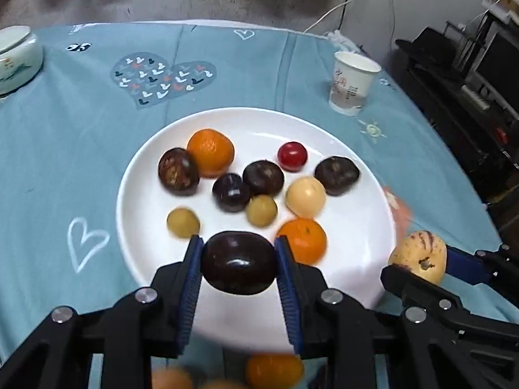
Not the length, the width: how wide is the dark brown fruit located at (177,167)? Probably around 3.6 centimeters.
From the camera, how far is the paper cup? It's roughly 35.9 centimeters from the lens.
